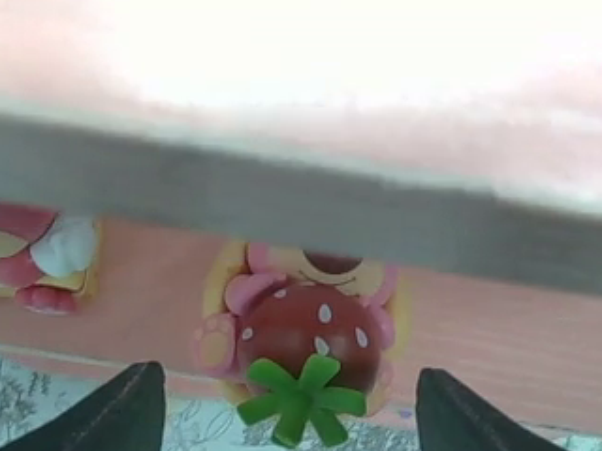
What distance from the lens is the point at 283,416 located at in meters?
0.148

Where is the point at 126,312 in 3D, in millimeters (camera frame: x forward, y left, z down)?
(195, 46, 23)

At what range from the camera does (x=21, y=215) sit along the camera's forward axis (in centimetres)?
15.3

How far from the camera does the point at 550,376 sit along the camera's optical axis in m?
0.205

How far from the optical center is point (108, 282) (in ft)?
0.644

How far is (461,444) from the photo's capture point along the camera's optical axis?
107 millimetres

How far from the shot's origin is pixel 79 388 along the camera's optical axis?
0.371 meters

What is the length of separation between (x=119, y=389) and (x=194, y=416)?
26.0cm

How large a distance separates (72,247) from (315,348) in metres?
0.059

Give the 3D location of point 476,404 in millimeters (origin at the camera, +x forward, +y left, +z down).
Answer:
(116, -28, 29)

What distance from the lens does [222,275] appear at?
0.564ft

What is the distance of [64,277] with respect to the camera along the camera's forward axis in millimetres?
171

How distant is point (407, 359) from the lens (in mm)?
201

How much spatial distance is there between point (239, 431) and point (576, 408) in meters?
0.211

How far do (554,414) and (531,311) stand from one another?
3.0cm

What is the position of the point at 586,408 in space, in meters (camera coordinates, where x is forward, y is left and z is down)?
(0.204, -0.080, 0.051)
